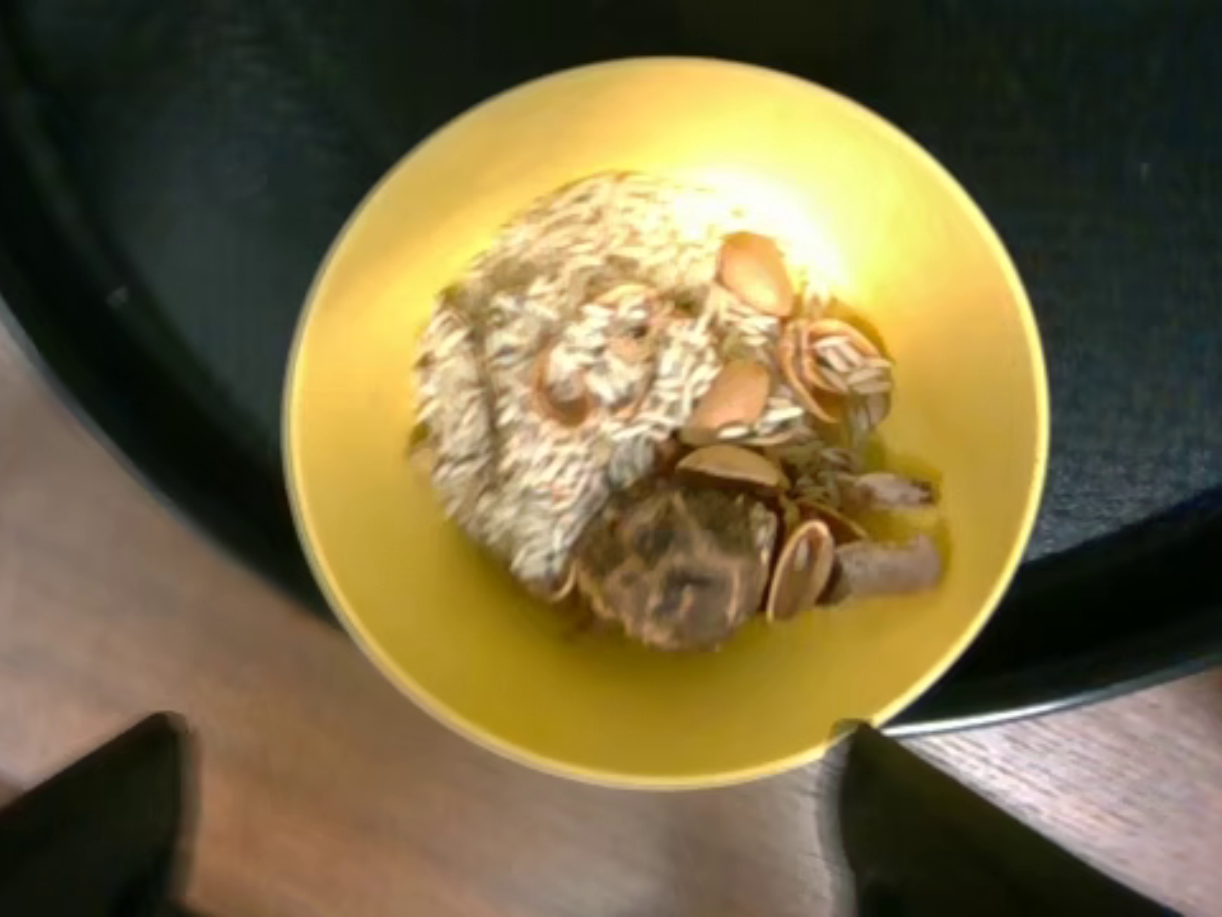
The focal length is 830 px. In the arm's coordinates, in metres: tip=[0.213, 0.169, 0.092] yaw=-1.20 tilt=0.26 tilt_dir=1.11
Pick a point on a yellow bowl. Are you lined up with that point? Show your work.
Yellow bowl: pixel (604, 711)
Spot straight below the gripper: (568, 552)
Gap right in the image ≈ 0.009 m
Gap up in the image ≈ -0.029 m
Image right, in the arm's axes = (cos(yaw), sin(yaw)) = (cos(-1.20), sin(-1.20)) = (0.362, -0.932)
Image up, in the arm's axes = (-sin(yaw), cos(yaw)) = (0.932, 0.362)
Move = gap right × image right + gap up × image up = 0.009 × (0.362, -0.932) + (-0.029) × (0.932, 0.362) = (-0.024, -0.019) m
Target = tip + move = (0.213, 0.169) + (-0.024, -0.019) = (0.189, 0.150) m
Length of the move = √((-0.024)² + (-0.019)²) = 0.031 m
Lined up (within 0.02 m)? 0.031 ≥ 0.02, so no
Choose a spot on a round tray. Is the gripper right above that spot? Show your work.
Round tray: pixel (151, 138)
Spot straight below the gripper: (568, 552)
Gap right in the image ≈ -0.098 m
Gap up in the image ≈ 0.081 m
Image right, in the arm's axes = (cos(yaw), sin(yaw)) = (cos(-1.20), sin(-1.20)) = (0.362, -0.932)
Image up, in the arm's axes = (-sin(yaw), cos(yaw)) = (0.932, 0.362)
Move = gap right × image right + gap up × image up = -0.098 × (0.362, -0.932) + 0.081 × (0.932, 0.362) = (0.040, 0.121) m
Target = tip + move = (0.213, 0.169) + (0.040, 0.121) = (0.253, 0.290) m
Length of the move = √(0.040² + 0.121²) = 0.127 m
Lined up (within 0.02 m)? 0.127 ≥ 0.02, so no
